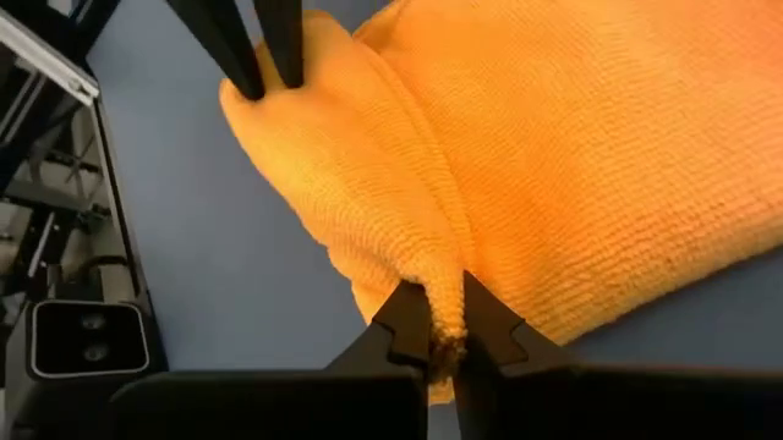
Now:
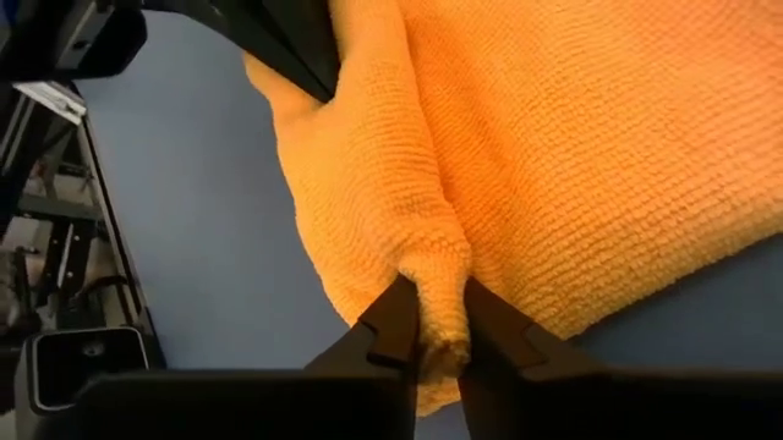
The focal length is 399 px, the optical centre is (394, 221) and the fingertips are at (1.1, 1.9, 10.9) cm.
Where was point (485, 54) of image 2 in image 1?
[529, 59]
